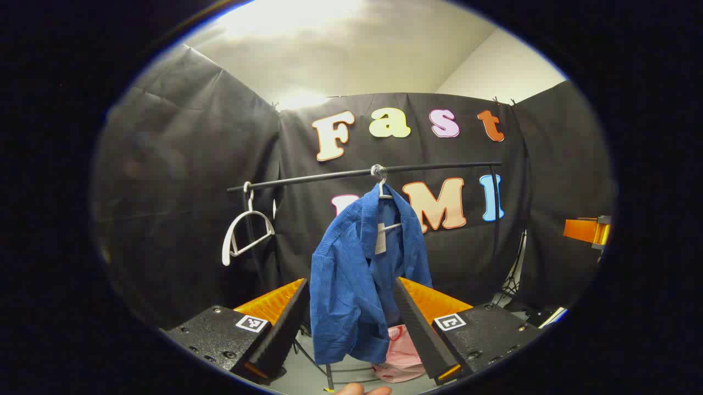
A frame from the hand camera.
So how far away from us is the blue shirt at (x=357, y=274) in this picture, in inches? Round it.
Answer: 12 inches
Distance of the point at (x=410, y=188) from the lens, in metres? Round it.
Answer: 0.82 metres
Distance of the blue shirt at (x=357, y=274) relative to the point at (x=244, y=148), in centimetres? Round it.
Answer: 73 centimetres
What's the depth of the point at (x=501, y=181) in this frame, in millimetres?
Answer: 709 millimetres
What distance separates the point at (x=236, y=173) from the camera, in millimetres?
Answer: 585 millimetres
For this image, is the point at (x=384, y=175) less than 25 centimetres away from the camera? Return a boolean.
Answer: false
